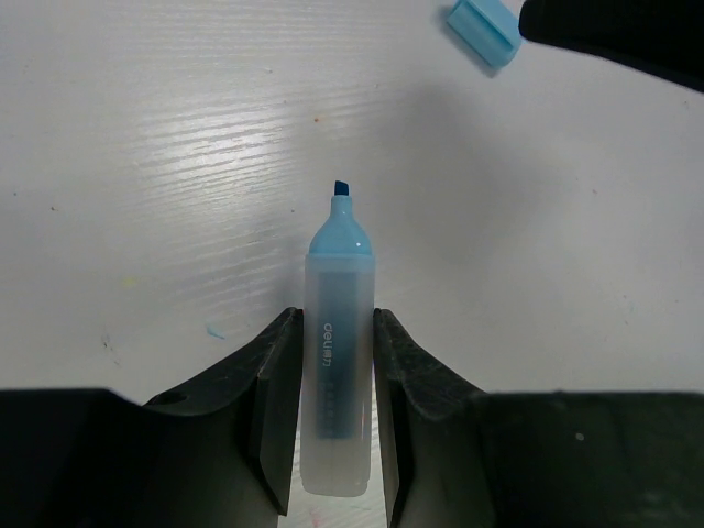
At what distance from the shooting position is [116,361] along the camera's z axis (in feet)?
0.484

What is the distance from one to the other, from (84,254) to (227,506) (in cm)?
11.6

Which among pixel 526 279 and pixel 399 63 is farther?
pixel 526 279

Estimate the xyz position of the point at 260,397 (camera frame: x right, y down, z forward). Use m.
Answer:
(-0.017, 0.023, 0.078)

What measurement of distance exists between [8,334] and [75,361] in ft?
0.068

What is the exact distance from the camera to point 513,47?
0.221m

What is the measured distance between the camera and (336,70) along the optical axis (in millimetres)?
192

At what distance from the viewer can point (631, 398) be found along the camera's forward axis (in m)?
0.034

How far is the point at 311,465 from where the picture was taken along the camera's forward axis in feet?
0.461

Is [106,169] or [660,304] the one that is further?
[660,304]

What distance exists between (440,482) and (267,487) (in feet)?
0.161

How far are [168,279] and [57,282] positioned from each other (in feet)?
0.113

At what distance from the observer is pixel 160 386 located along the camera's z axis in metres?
0.152

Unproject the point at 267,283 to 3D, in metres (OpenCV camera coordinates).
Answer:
(-0.035, 0.005, 0.172)

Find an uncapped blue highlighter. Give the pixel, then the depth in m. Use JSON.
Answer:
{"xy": [338, 363], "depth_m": 0.140}

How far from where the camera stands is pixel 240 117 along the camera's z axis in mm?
173

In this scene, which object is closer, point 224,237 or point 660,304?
point 224,237

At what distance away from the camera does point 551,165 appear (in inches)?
9.55
